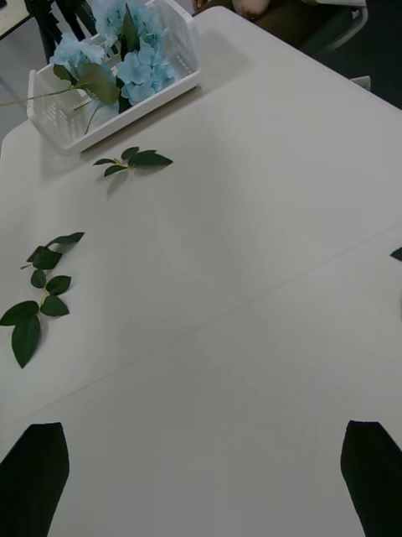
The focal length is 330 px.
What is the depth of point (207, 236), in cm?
46.6
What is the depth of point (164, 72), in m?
0.711
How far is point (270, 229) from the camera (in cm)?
43.2
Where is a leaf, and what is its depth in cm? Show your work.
Position in the image: (16, 314)
Endpoints: (14, 305), (21, 319)
Size in the image = √((21 - 14)² + (319 - 305)²) = 16 px
Real size ≈ 2.4 cm
Distance from the camera = focal length · real size / size in the image = 330 · 2.4 / 16 = 49.5 cm
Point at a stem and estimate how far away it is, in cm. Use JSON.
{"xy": [52, 94], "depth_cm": 76.3}
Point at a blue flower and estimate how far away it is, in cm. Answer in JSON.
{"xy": [73, 54], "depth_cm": 66.9}
